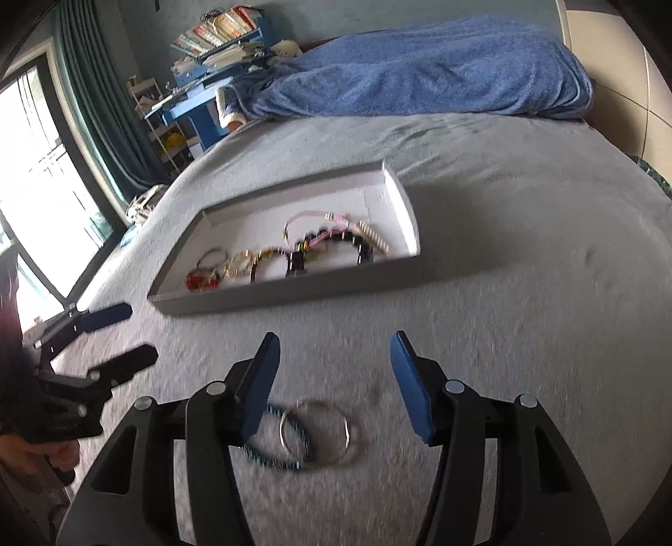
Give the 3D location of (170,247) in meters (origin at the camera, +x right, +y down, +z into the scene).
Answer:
(-0.280, -0.049, 0.381)

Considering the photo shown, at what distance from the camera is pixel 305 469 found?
13.1 cm

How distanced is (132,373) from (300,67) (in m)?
1.254

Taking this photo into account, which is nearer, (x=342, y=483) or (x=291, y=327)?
(x=342, y=483)

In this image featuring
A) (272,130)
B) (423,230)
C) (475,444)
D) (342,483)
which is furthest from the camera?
(272,130)

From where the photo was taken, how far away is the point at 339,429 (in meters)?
0.148

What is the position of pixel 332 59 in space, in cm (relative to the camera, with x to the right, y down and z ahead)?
(-0.3, -90.5, 80.0)

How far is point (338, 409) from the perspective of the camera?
0.158m

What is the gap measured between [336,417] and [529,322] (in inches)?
6.41

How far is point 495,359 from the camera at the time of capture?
14.9cm

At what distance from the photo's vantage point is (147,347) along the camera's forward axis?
0.429ft

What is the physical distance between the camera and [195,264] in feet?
1.052

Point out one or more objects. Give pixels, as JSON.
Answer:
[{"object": "metal bangle", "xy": [315, 434]}]

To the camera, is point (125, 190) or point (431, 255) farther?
point (125, 190)

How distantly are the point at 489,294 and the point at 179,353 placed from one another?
11.62 inches

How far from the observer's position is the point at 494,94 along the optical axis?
1.657ft

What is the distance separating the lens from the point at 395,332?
0.189 m

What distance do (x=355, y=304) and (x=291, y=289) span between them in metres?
0.055
